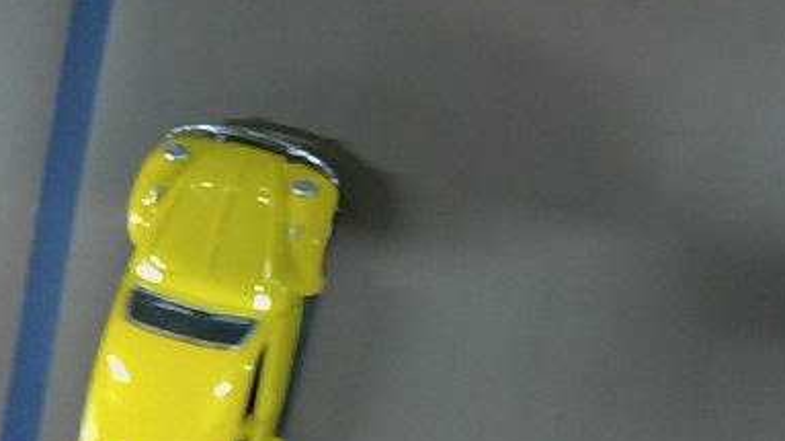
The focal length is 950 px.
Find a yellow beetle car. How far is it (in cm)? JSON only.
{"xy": [236, 202], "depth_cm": 21.9}
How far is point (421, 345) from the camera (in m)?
0.25
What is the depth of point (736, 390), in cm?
24.9
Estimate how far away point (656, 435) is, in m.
0.25
